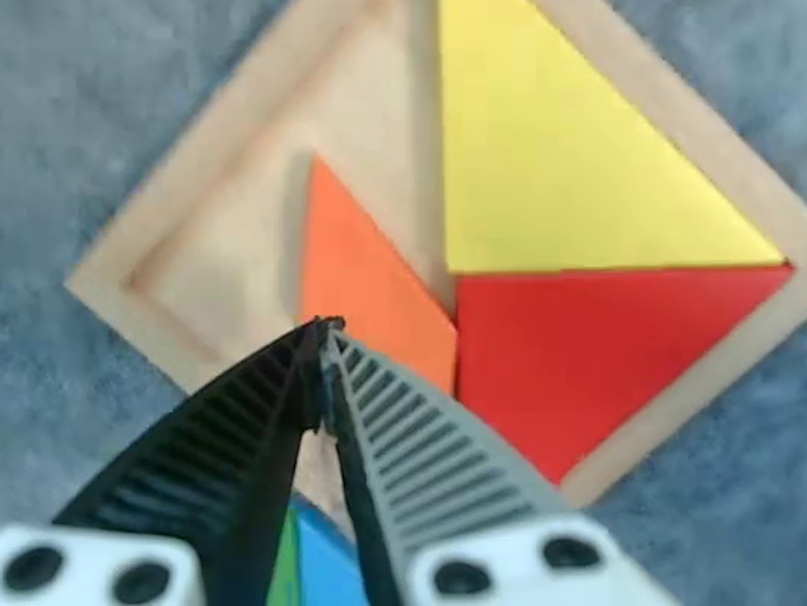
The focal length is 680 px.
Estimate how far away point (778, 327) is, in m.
0.14
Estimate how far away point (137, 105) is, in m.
0.15
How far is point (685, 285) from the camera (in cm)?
14.2
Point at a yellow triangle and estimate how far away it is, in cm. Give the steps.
Position in the image: (562, 181)
Endpoints: (446, 256), (614, 88)
Span in the image = √((614 − 446)² + (256 − 88)²) = 238 px
Physical span ≈ 4.7 cm
Distance from the camera = focal length × physical span / span in the image = 680 × 4.7 / 238 = 13.4 cm
